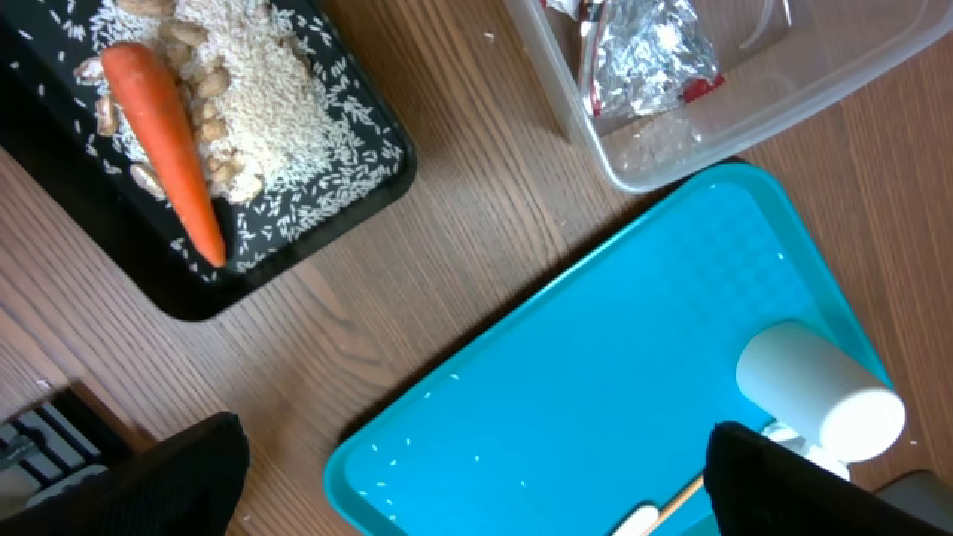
Determine the left-right offset of the black tray at pixel <127, 221> from the fingertips.
Left: 22.2 cm
Determine the left-right offset of the white cup at pixel <798, 377> from the fingertips.
Right: 22.7 cm
Determine the left-right offset of the carrot at pixel <137, 75> from the fingertips.
Left: 18.0 cm
Determine the left-right offset of the foil wrapper at pixel <649, 60> from the fingertips.
Right: 10.1 cm
How far is the foil wrapper at pixel <649, 60> from where the picture was taken?
Roughly 28.4 cm
